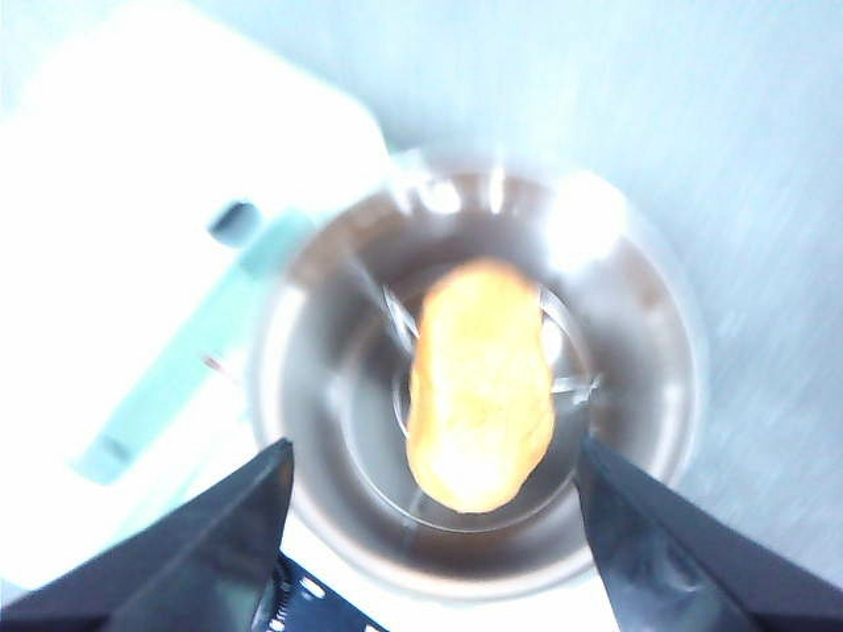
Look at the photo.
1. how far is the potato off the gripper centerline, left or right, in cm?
1.5 to the right
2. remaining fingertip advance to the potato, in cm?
6.7
